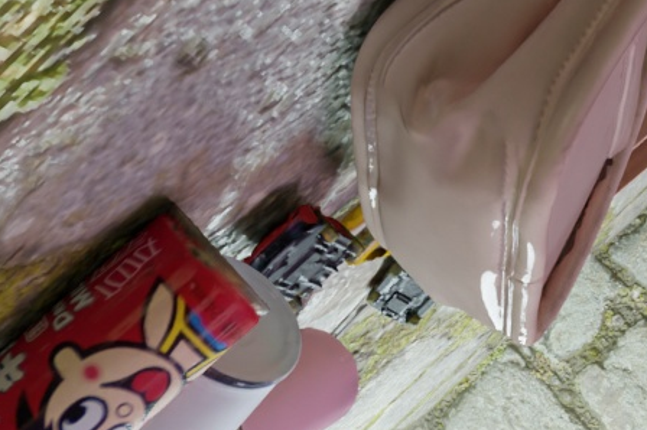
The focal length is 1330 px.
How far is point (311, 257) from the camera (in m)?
0.599
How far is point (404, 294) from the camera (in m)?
0.915
